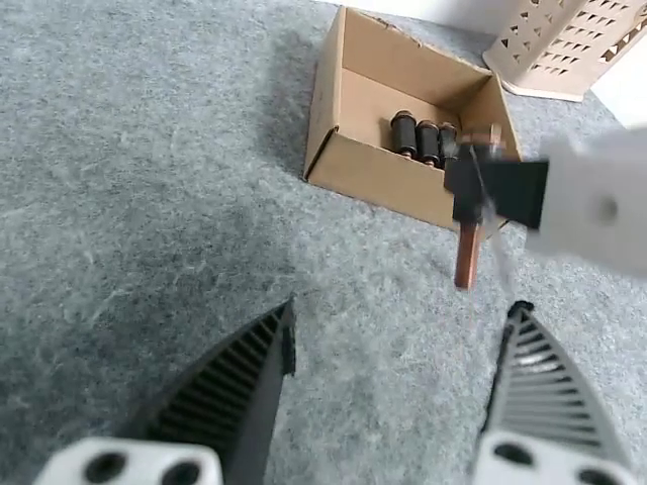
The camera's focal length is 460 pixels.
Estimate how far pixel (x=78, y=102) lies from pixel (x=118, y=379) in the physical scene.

Somewhere around 0.172 m.

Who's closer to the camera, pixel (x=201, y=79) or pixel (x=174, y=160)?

It's pixel (x=174, y=160).

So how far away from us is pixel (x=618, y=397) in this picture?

About 0.308 m from the camera.

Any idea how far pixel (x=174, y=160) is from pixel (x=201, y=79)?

My estimate is 0.083 m.

